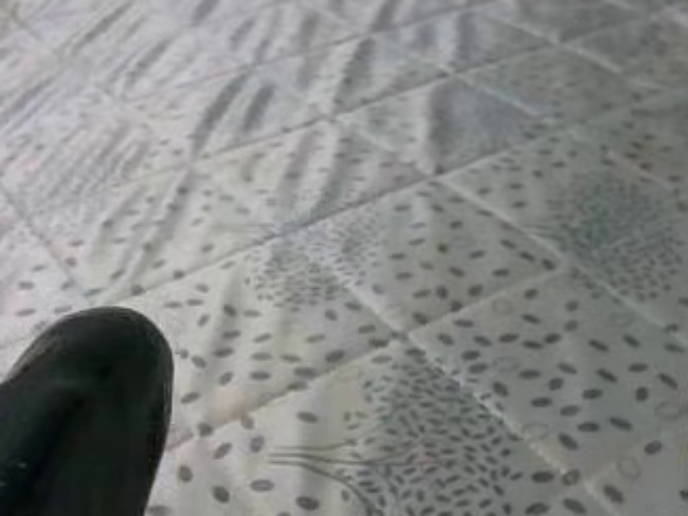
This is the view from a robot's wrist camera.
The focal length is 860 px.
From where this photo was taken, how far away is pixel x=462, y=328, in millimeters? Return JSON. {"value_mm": 380}
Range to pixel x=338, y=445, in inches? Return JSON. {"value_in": 12.9}
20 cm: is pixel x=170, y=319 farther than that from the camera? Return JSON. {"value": true}
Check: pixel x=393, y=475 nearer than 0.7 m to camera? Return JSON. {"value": true}
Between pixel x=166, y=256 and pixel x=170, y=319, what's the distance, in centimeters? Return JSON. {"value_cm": 5.2}
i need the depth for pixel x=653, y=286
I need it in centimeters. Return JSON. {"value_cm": 39.7}
